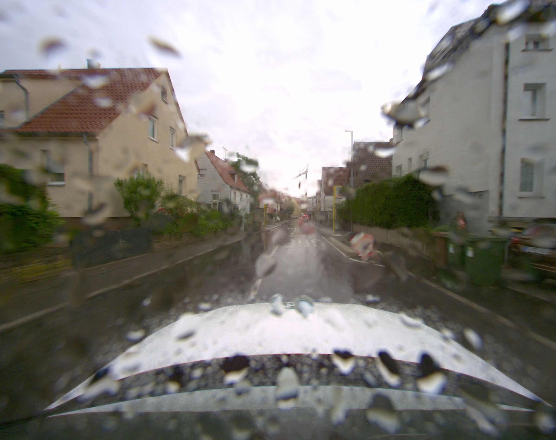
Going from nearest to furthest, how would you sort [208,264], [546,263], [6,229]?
[546,263], [6,229], [208,264]

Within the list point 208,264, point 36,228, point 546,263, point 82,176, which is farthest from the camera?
point 208,264

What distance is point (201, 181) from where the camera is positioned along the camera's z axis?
25468mm

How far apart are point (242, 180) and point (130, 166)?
28.0 meters

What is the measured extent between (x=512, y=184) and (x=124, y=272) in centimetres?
1268

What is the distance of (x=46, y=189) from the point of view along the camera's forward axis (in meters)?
5.84

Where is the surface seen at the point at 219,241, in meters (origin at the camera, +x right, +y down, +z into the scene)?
(-3.41, 1.26, 13.39)

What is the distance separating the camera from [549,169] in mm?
7212

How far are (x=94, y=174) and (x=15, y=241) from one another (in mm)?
4751

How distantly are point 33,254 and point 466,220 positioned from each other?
508 inches

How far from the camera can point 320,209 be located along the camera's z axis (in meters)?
47.2

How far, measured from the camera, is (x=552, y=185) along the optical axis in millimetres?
7260

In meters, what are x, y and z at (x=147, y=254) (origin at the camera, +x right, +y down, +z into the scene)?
(-4.99, 1.31, 9.00)

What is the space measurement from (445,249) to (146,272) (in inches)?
322

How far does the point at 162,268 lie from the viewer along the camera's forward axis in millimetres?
7033

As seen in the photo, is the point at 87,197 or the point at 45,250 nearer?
the point at 45,250

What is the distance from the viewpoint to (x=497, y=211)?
7.46 metres

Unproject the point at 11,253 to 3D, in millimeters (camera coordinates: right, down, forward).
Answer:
(-5918, 730, 5358)

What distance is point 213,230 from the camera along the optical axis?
15007 millimetres

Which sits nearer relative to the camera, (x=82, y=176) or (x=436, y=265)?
(x=436, y=265)

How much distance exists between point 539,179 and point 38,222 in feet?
48.7

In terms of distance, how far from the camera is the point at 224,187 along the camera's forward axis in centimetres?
2522

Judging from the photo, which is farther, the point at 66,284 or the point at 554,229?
the point at 66,284
